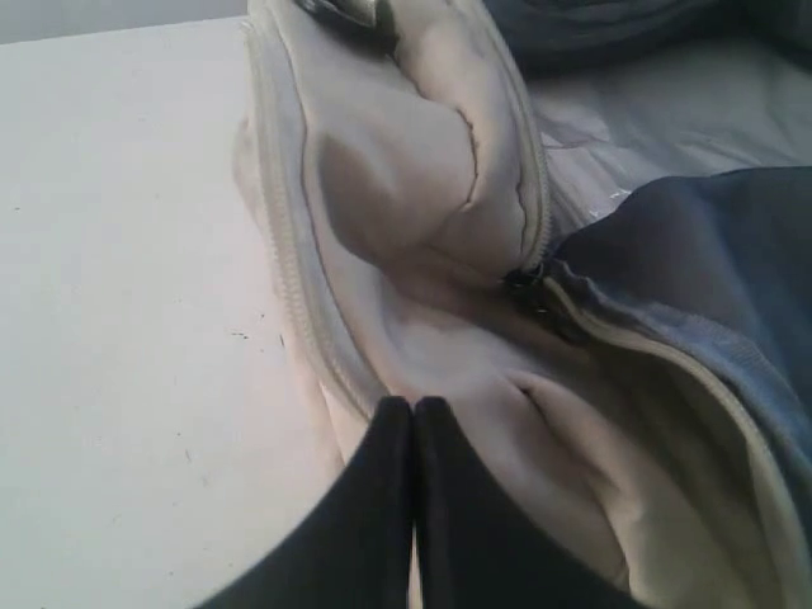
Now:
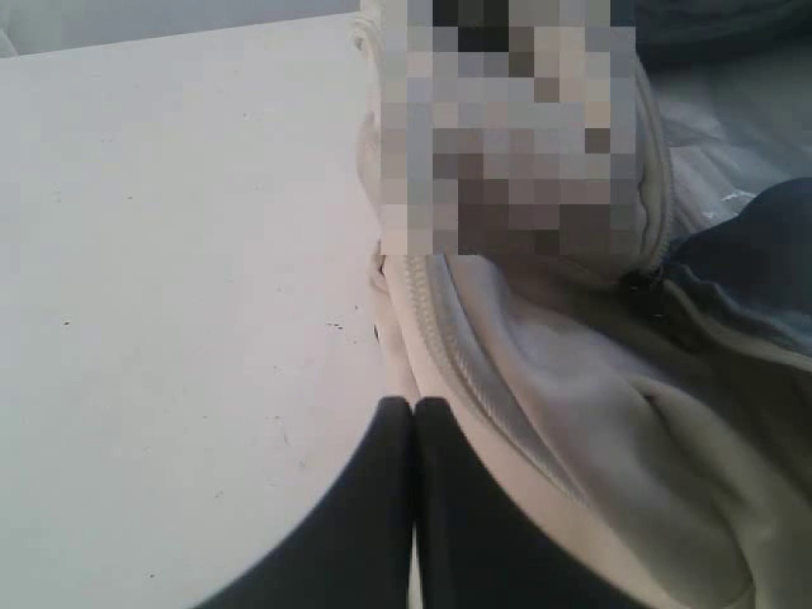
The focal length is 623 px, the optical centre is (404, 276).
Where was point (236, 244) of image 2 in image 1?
[134, 255]
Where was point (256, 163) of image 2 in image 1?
[157, 170]
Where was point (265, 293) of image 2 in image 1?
[166, 305]
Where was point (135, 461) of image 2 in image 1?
[21, 489]
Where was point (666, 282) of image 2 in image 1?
[546, 279]
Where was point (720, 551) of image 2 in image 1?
[595, 534]
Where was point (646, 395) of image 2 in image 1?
[522, 388]
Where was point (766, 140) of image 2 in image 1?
[649, 141]
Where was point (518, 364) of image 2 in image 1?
[397, 365]
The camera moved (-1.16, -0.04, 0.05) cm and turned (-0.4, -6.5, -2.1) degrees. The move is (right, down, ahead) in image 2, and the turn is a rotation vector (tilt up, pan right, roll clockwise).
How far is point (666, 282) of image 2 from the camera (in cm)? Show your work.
Match in image 1: (546, 279)
Lens distortion: small
Corrected for the turn = (546, 279) rotated by (0.4, 6.5, 2.1) degrees = (623, 281)
Shift in x = 623 - 666 = -43 px
Pixels from centre = 623 - 404 = 219 px
Depth = (focal length * move right - pixels from centre * move ahead) / shift = (623 * (-1.16) - 219 * 0.05) / (-43) = (-722.68 - 10.95) / (-43) = -733.63 / (-43) = 17.1 cm
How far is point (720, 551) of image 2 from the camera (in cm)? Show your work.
Match in image 1: (595, 534)
Lens distortion: small
Corrected for the turn = (595, 534) rotated by (0.4, 6.5, 2.1) degrees = (665, 548)
Shift in x = 665 - 720 = -55 px
Pixels from centre = 665 - 404 = 261 px
Depth = (focal length * move right - pixels from centre * move ahead) / shift = (623 * (-1.16) - 261 * 0.05) / (-55) = (-722.68 - 13.05) / (-55) = -735.73 / (-55) = 13.4 cm
